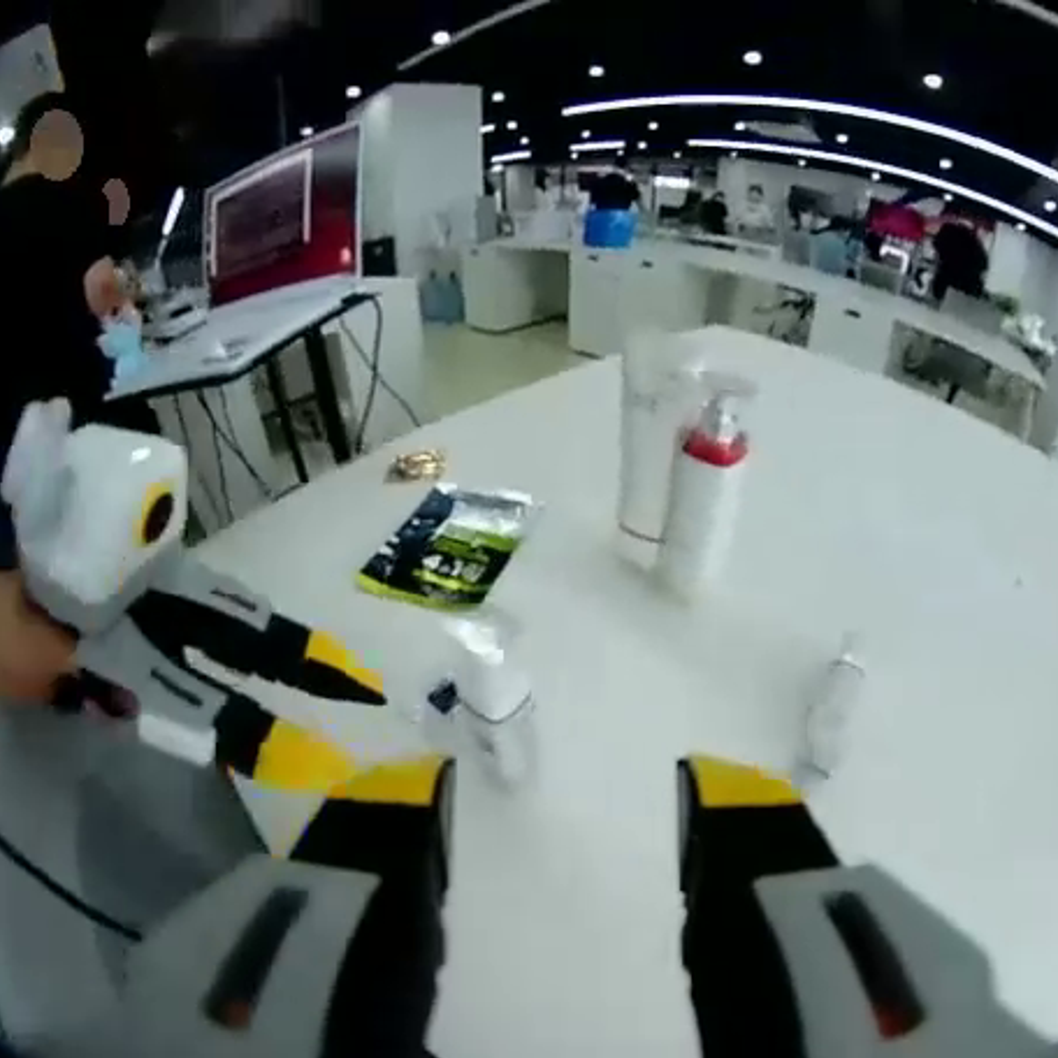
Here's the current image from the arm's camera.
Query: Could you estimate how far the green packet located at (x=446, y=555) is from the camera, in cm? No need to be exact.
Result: ~40 centimeters
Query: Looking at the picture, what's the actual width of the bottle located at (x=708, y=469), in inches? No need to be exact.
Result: ~2 inches
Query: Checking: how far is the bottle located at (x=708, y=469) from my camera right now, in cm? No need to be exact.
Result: ~29 centimeters
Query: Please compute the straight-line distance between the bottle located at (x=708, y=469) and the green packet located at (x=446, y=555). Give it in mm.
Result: ~225 millimeters
